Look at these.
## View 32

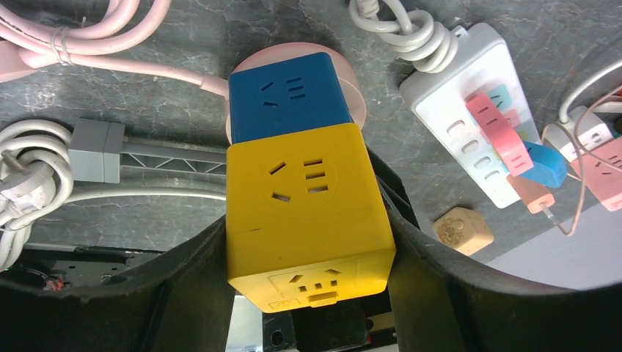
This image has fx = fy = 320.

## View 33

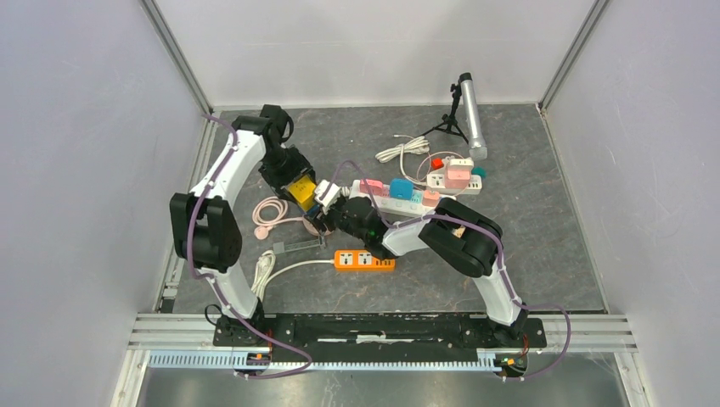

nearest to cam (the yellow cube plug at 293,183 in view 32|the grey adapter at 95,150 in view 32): the yellow cube plug
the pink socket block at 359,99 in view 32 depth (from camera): 210 mm
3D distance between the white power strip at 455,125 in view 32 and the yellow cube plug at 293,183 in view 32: 207 mm
